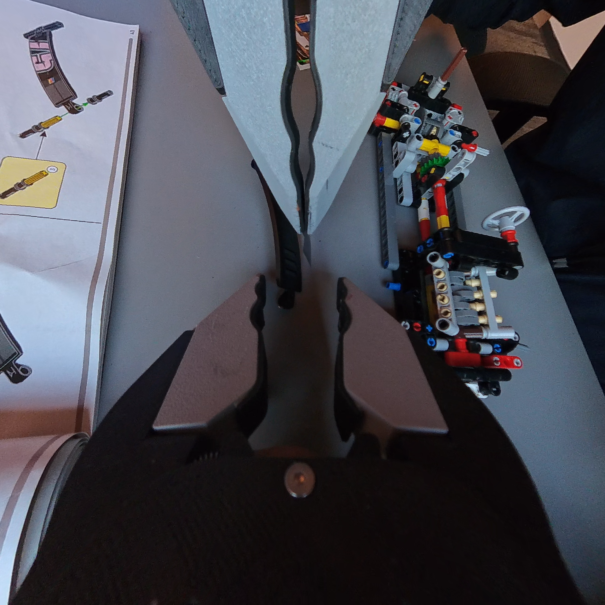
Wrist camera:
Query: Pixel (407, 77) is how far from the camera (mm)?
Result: 253
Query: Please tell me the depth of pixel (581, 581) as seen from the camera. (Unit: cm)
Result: 15.7
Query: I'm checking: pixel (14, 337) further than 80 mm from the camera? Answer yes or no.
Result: yes
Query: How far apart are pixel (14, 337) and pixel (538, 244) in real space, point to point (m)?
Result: 0.375
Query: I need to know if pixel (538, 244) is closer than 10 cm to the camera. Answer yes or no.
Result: no
